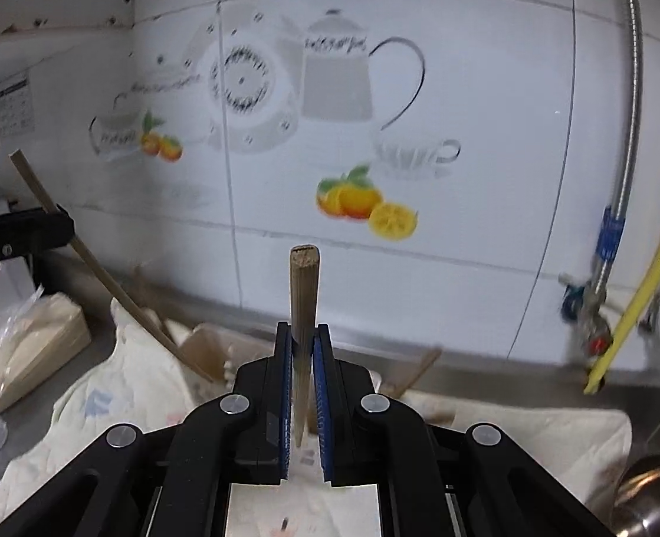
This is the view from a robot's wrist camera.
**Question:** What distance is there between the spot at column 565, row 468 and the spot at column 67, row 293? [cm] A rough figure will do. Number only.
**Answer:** 85

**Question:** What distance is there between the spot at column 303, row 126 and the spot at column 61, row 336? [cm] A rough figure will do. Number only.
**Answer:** 50

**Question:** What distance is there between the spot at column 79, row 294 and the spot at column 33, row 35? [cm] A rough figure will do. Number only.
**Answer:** 47

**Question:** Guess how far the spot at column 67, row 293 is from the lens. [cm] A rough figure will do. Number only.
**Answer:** 56

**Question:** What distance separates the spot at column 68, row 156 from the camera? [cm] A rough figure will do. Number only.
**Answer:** 43

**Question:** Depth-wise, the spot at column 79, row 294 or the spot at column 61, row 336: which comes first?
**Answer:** spot at column 61, row 336

